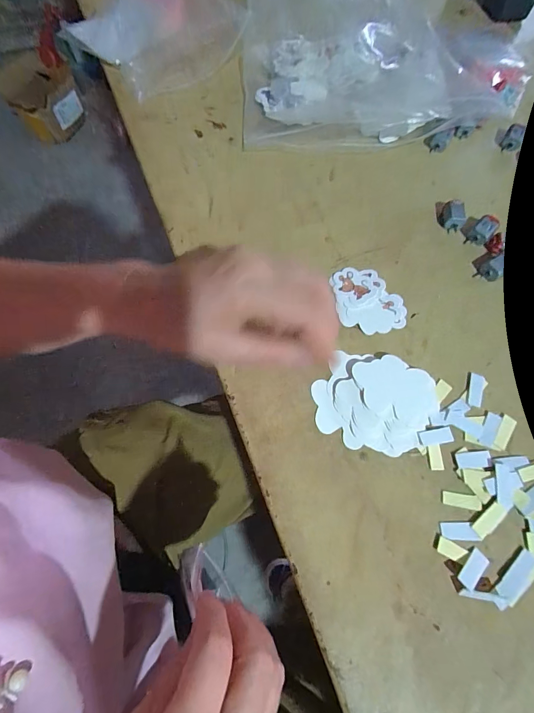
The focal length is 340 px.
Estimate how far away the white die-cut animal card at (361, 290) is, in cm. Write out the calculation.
Opposite edges: (330, 284), (386, 285)
Physical span ≈ 5.1 cm
Span in the image = √((386 - 330)² + (285 - 284)²) = 56 px
Depth = focal length × physical span / span in the image = 340 × 5.1 / 56 = 31.0 cm
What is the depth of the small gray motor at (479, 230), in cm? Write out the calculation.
Opposite edges: (490, 215), (465, 242)
Physical span ≈ 3.7 cm
Span in the image = √((490 - 465)² + (242 - 215)²) = 37 px
Depth = focal length × physical span / span in the image = 340 × 3.7 / 37 = 34.0 cm
